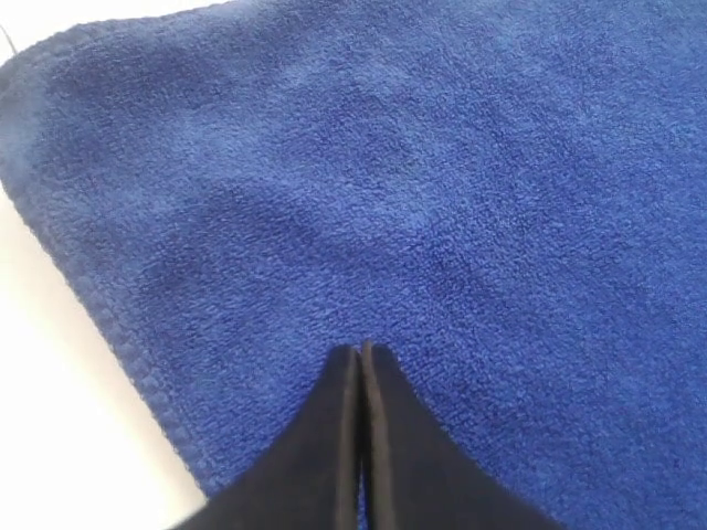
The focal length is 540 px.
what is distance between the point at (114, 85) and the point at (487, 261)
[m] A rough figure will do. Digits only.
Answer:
0.11
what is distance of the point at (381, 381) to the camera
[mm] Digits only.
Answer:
97
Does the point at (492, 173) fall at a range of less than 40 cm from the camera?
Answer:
yes
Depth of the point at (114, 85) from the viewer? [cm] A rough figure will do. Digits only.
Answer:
14
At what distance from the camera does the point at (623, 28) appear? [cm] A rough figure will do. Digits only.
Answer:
17
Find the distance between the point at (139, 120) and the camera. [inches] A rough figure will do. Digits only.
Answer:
6
